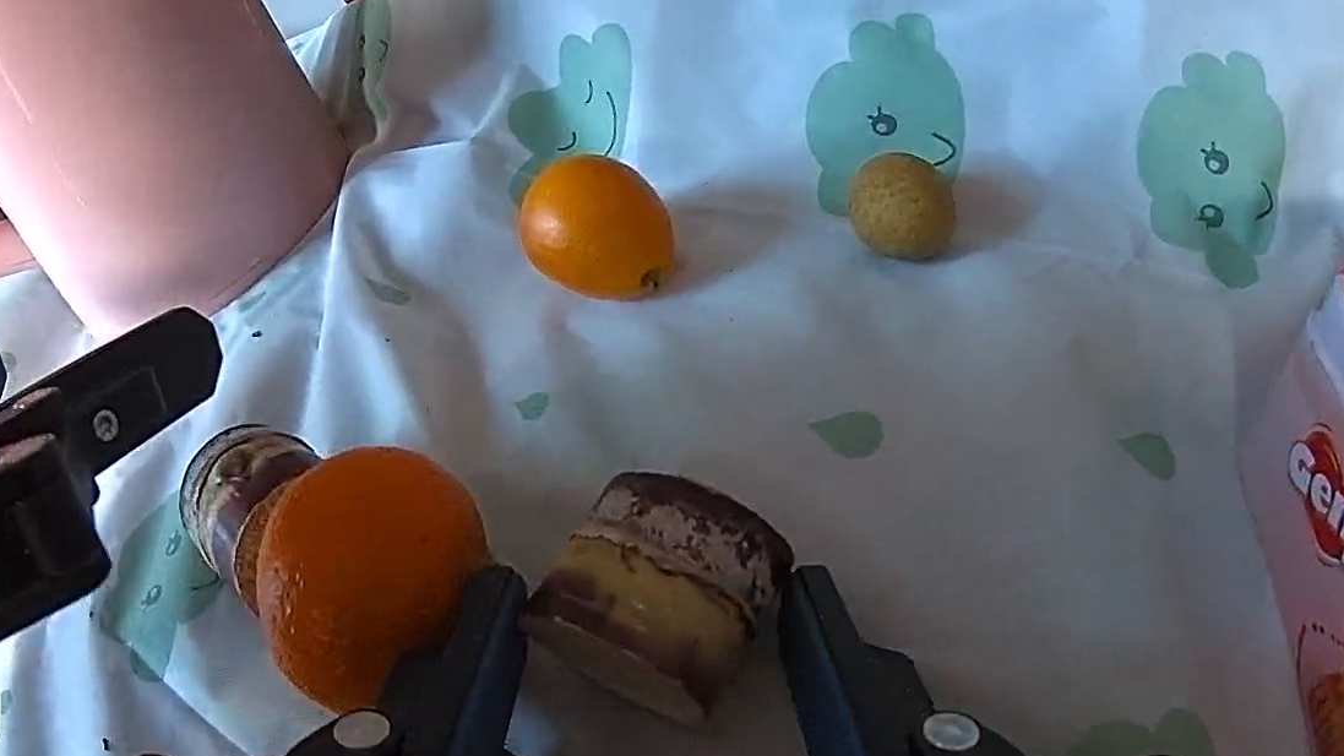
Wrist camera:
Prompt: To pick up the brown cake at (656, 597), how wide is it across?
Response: 0.031 m

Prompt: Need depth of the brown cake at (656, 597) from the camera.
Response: 0.104 m

